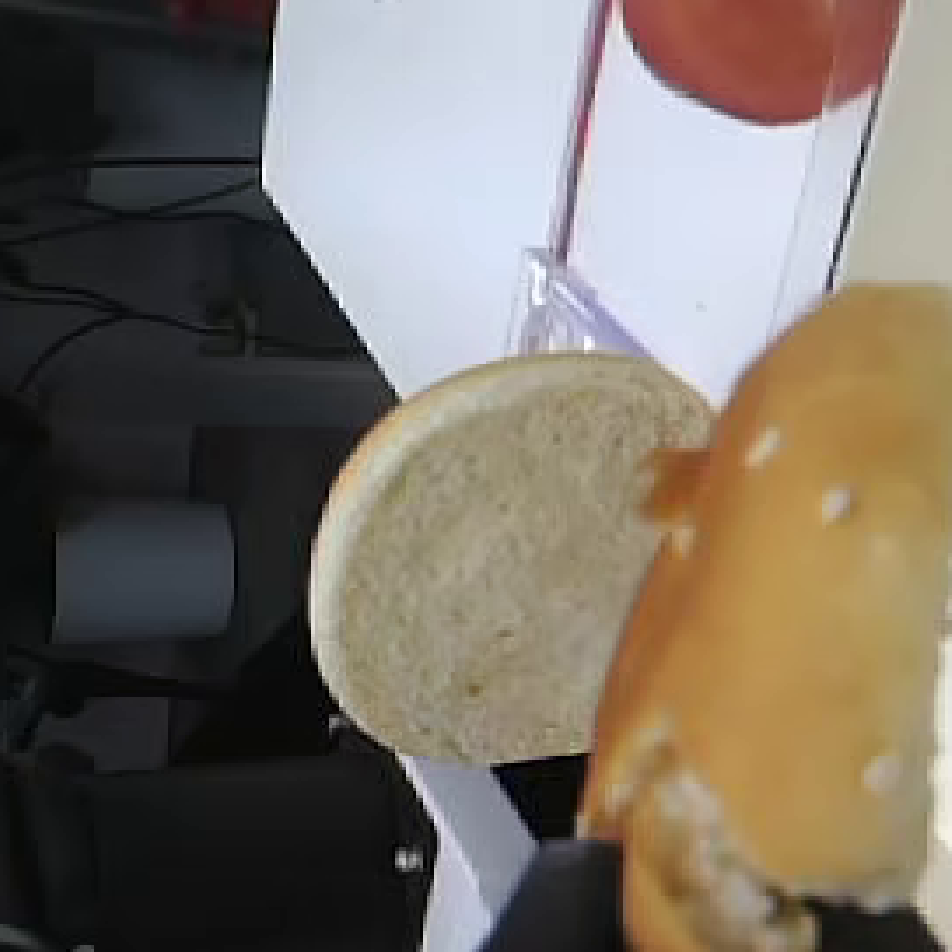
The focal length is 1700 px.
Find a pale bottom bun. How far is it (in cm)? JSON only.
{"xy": [481, 544], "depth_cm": 33.3}
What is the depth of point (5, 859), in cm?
44.7
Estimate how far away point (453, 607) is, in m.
0.34
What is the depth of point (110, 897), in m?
0.45
